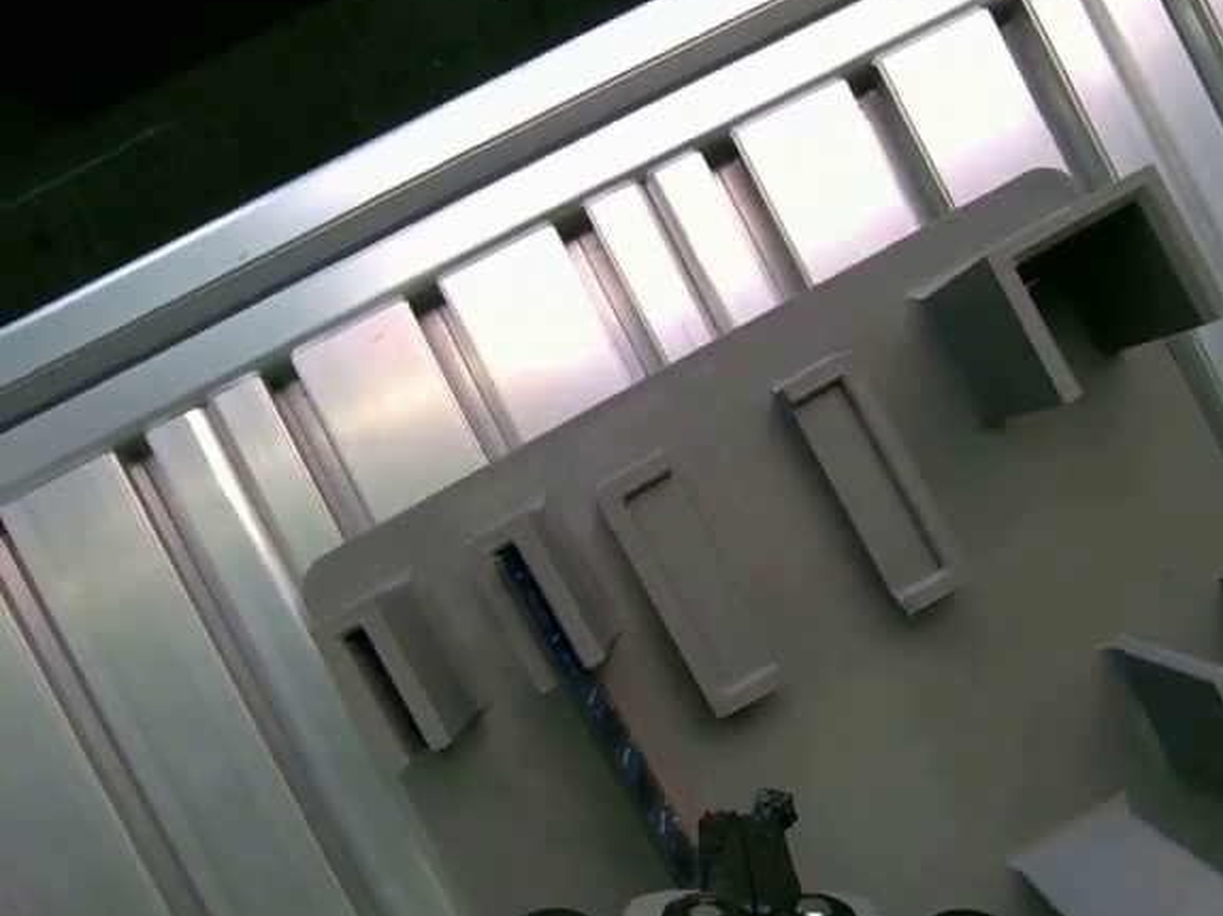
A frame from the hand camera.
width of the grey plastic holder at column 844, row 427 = 1.8 centimetres.
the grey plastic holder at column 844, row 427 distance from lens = 18.8 centimetres.
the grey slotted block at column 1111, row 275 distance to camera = 18.0 centimetres.
